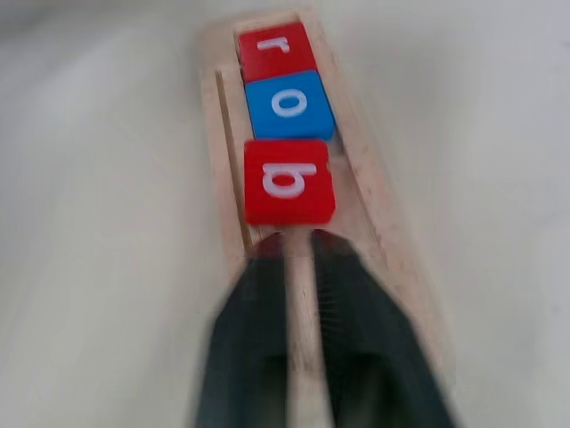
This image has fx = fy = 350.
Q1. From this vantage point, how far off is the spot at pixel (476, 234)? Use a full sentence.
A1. Along the camera's viewing axis, the spot at pixel (476, 234) is 12.4 centimetres out.

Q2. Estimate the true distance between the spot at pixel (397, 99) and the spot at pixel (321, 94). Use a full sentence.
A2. A straight line from the spot at pixel (397, 99) to the spot at pixel (321, 94) would be 4.0 centimetres long.

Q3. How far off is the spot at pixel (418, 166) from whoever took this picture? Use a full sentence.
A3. In this image, the depth of the spot at pixel (418, 166) is roughly 13.7 centimetres.

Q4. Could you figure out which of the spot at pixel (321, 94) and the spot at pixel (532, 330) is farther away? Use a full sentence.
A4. Comparing the spot at pixel (321, 94) with the spot at pixel (532, 330), the object at greater depth is the spot at pixel (321, 94).

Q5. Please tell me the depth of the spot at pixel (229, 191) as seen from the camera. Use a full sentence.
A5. The spot at pixel (229, 191) is at a depth of 12.8 centimetres.

